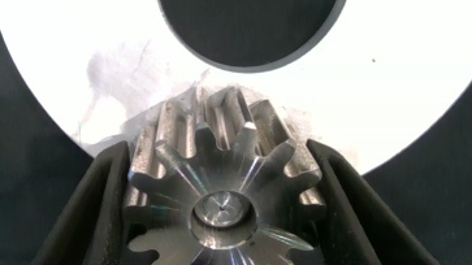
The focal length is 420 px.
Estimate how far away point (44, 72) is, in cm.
12.1
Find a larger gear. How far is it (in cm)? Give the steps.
Location: (220, 199)
Opposite edges: (127, 195), (314, 188)
Size in the image = sqrt((314 - 127)^2 + (195 - 188)^2) = 187 px
Actual size: about 4.5 cm
Depth = focal length * actual size / size in the image = 420 * 4.5 / 187 = 10.1 cm
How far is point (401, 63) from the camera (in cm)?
11.6
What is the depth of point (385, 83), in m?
0.119
